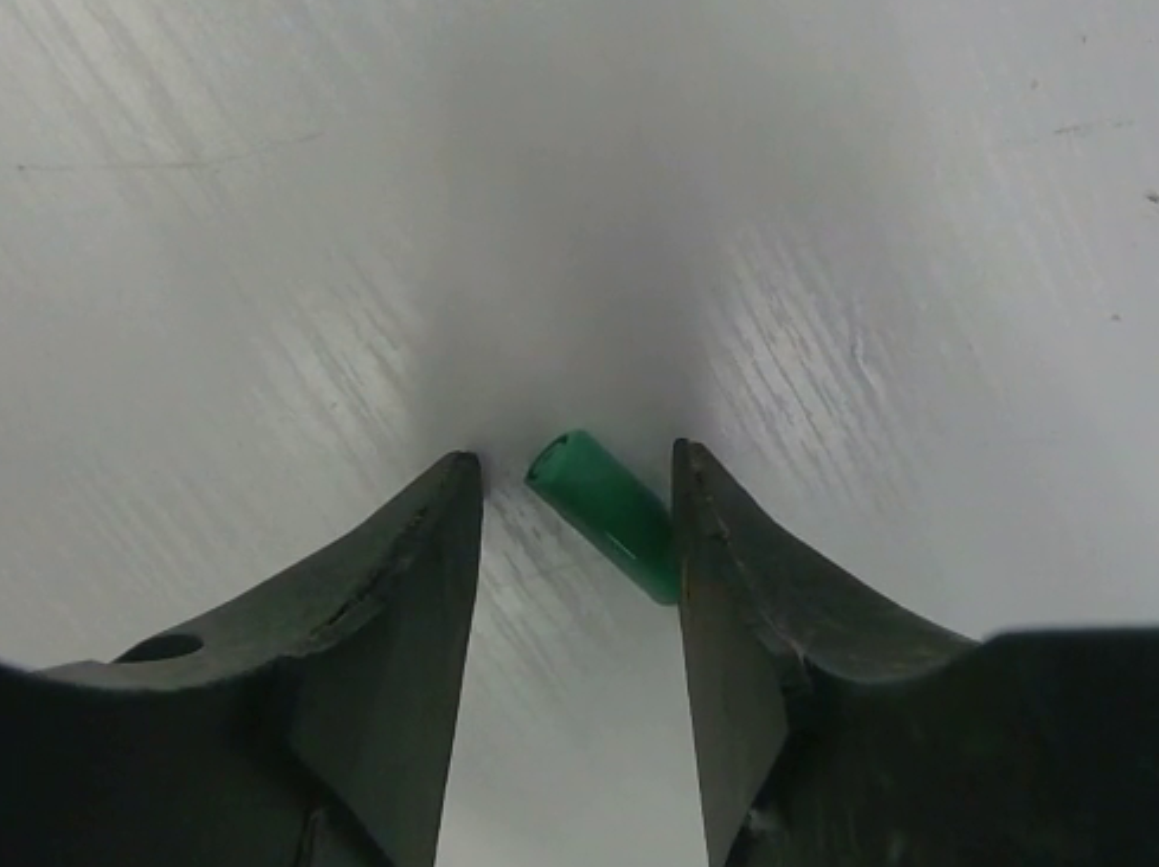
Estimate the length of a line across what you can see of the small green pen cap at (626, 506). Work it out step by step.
True size ≈ 1.2 cm
Opposite edges: (592, 544), (645, 486)
Size in the image = √((645 − 592)² + (544 − 486)²) = 79 px
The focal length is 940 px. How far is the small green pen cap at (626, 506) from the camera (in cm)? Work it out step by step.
Distance = focal length × true size ÷ size in the image = 940 × 1.2 ÷ 79 = 14.3 cm
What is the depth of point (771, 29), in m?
0.127
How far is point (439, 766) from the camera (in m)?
0.104
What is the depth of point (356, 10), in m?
0.124
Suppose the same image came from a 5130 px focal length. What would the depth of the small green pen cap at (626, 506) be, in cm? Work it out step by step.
Distance = focal length × true size ÷ size in the image = 5130 × 1.2 ÷ 79 = 77.9 cm
